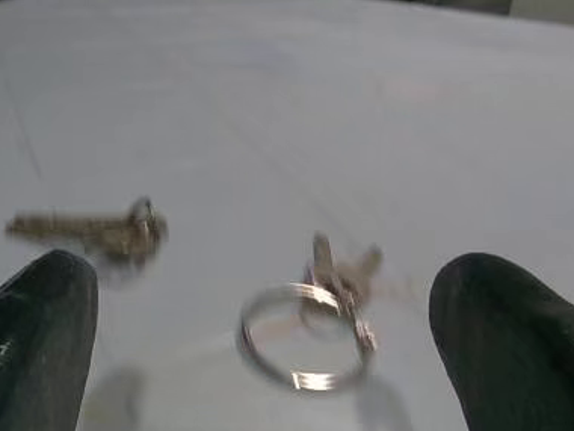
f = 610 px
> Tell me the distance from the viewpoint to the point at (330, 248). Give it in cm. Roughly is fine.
23 cm
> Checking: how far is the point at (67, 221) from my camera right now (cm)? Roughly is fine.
22 cm
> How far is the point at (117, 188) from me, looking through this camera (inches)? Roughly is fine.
10 in
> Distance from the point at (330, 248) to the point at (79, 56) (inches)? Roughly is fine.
11 in
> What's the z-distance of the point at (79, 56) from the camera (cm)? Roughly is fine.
41 cm
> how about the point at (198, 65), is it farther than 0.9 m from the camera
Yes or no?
no
